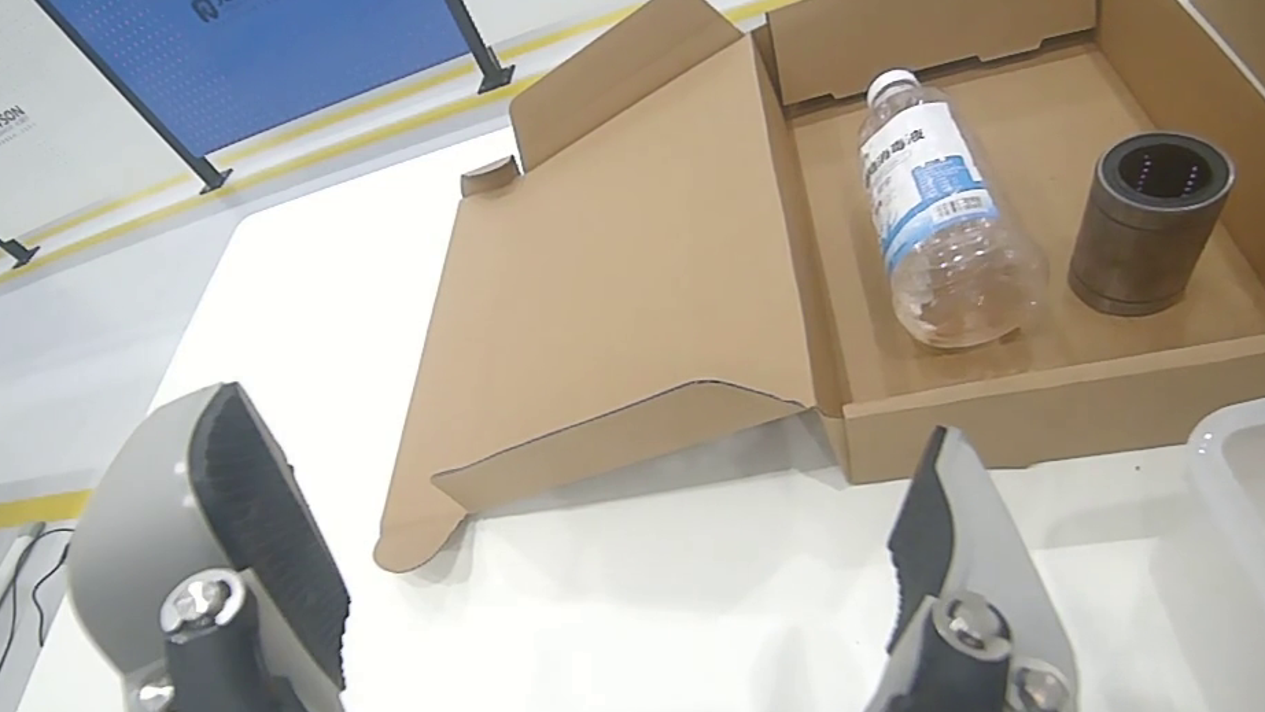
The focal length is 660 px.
- distance from the dark metal cylinder at <1146, 225> to the plastic bottle at <935, 220> (m): 0.083
- the dark metal cylinder at <1146, 225> width, estimated (m): 0.052
- the dark metal cylinder at <1146, 225> max extent (m): 0.083
